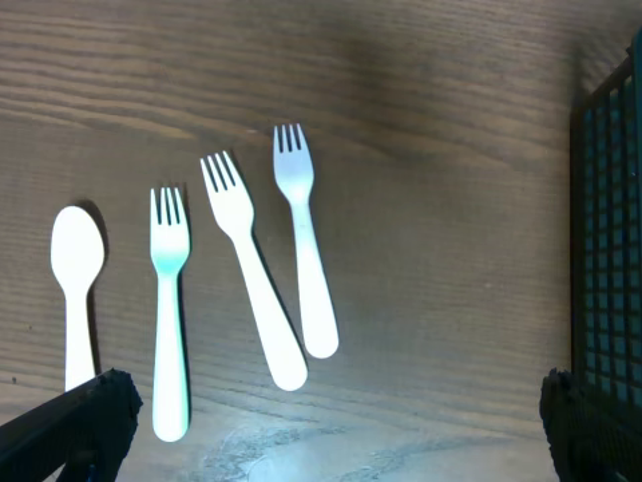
- Let me know the depth of the white spoon. Use centimetres. Round it.
= 28
- I'm aiming for the white spoon: left or right from here?
= left
